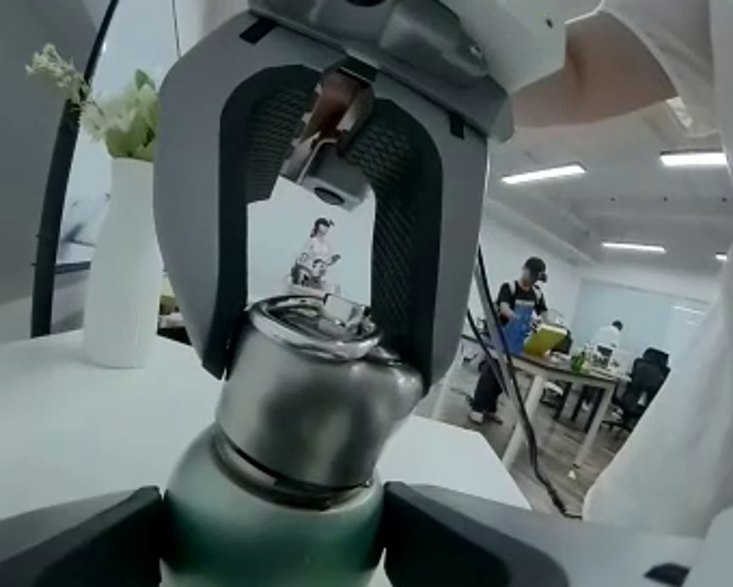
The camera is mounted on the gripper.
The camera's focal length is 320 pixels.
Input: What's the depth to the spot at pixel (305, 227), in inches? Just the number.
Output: 174.6
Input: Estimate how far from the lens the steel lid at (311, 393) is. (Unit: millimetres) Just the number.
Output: 83
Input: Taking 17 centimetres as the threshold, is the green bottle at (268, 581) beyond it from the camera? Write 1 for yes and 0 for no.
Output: 0
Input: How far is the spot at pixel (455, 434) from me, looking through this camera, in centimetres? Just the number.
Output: 42.3
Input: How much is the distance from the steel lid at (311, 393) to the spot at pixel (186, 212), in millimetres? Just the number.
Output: 59
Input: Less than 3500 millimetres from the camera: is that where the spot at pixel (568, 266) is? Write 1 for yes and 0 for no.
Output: 0
